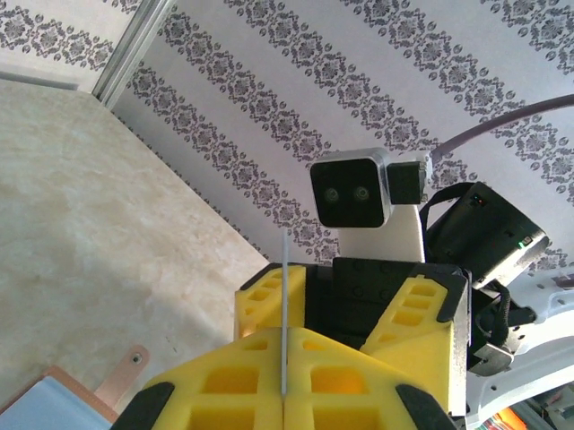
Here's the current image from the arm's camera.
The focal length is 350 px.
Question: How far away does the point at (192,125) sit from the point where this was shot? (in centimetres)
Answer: 75.4 centimetres

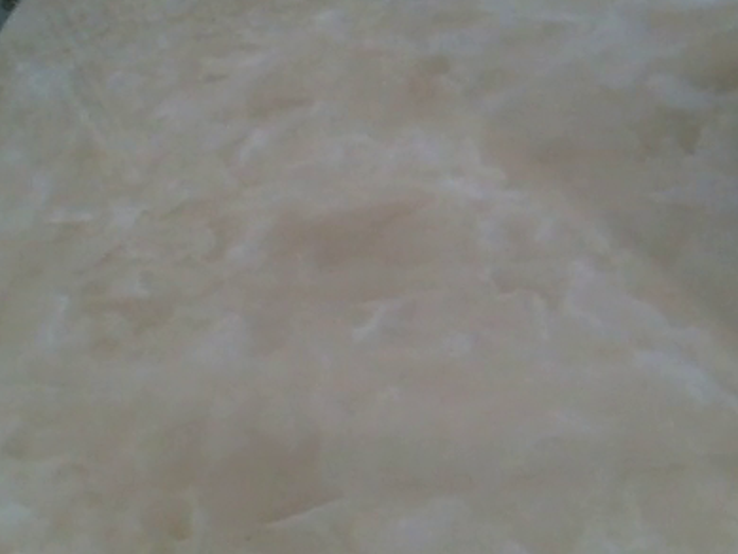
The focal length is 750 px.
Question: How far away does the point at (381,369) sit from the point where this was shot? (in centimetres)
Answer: 21.8 centimetres

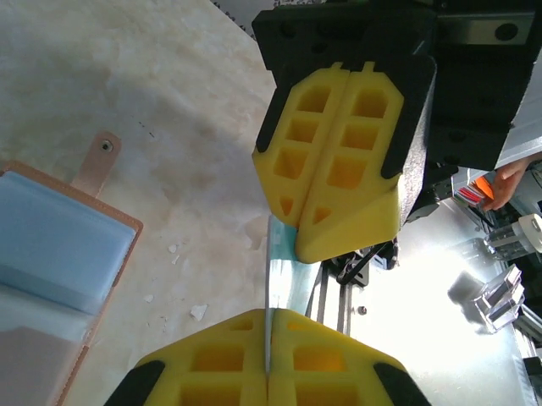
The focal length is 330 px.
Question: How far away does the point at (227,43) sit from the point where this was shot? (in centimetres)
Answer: 50.0 centimetres

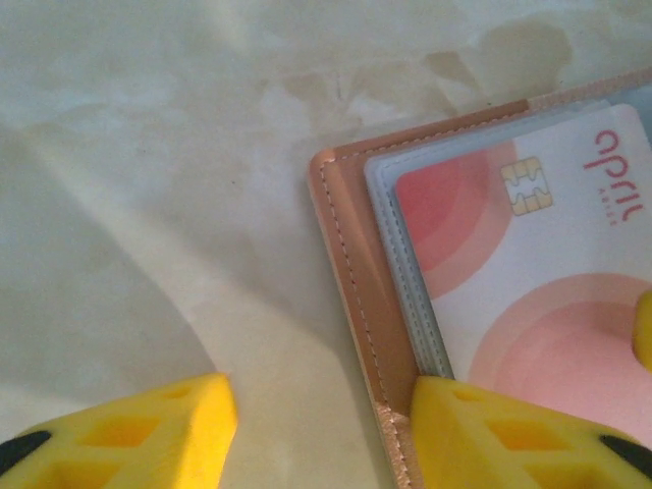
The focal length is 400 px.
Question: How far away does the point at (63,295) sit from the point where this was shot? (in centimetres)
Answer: 9.1 centimetres

